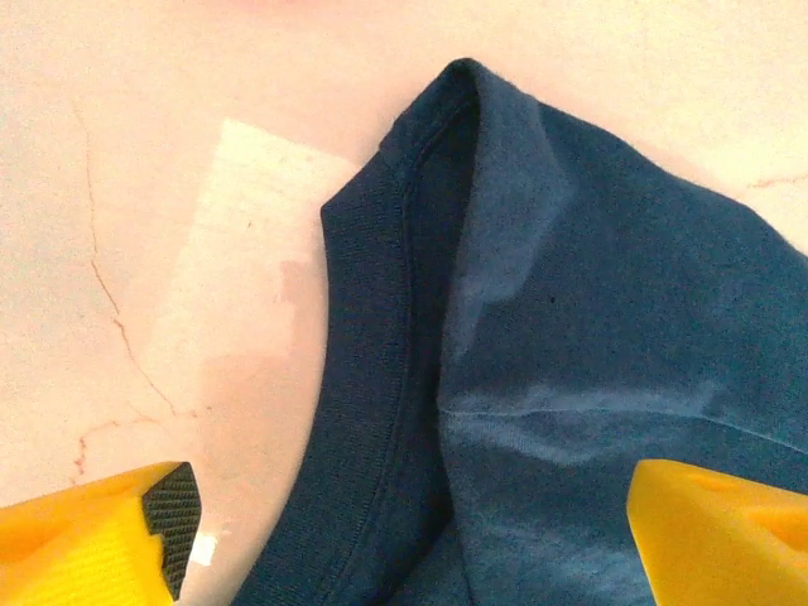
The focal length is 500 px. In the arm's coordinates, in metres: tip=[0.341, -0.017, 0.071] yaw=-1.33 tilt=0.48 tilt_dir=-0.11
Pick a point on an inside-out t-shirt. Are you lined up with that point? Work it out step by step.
Inside-out t-shirt: at (557, 314)
Spot straight below the gripper: (384, 426)
Offset right in the image ≈ 0.044 m
Offset up in the image ≈ 0.031 m
Image right, in the arm's axes = (cos(yaw), sin(yaw)) = (cos(-1.33), sin(-1.33)) = (0.238, -0.971)
Image up, in the arm's axes = (-sin(yaw), cos(yaw)) = (0.971, 0.238)
Move = offset right × image right + offset up × image up = 0.044 × (0.238, -0.971) + 0.031 × (0.971, 0.238) = (0.041, -0.035) m
Goal = tip + move = (0.341, -0.017) + (0.041, -0.035) = (0.382, -0.052) m
Length of the move = √(0.041² + (-0.035)²) = 0.054 m
Lined up (within 0.02 m)? 0.054 ≥ 0.02, so no
